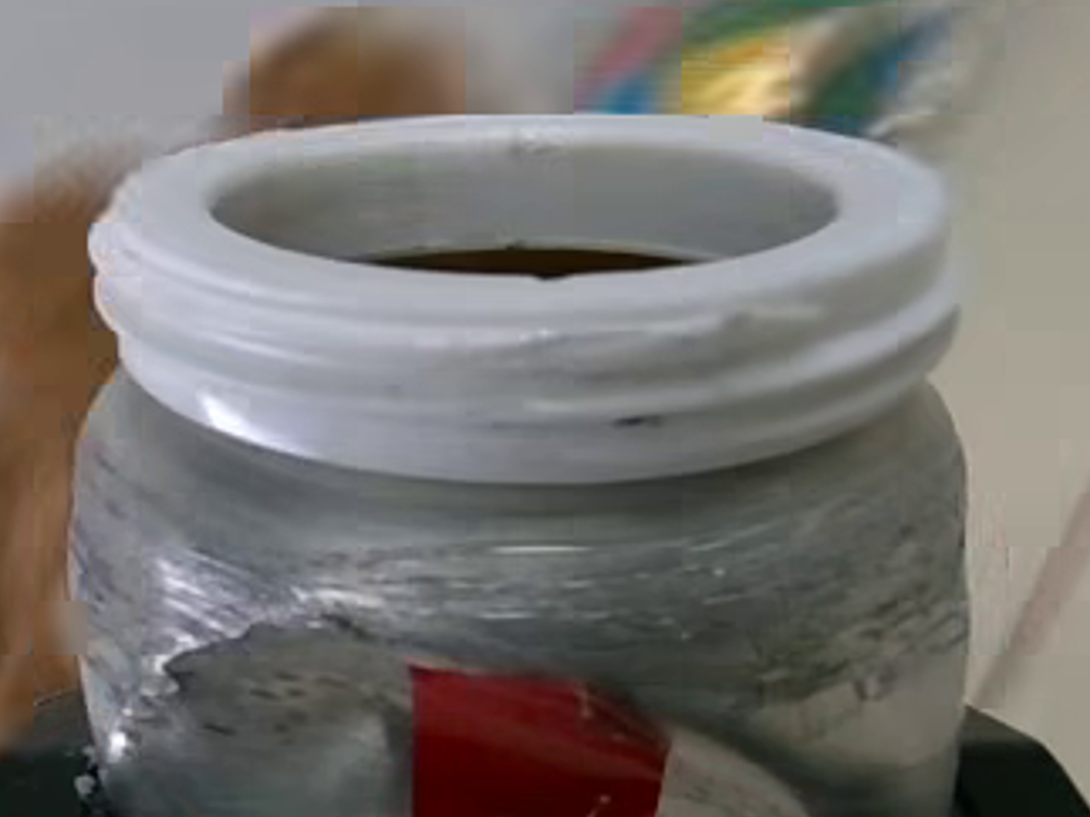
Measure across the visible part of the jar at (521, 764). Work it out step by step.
True span ≈ 4.4 cm
Endpoints: (106, 764), (953, 764)
Apparent span = 953 − 106 = 847 px
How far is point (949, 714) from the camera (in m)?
0.067
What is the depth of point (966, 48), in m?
0.356
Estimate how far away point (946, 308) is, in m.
0.061
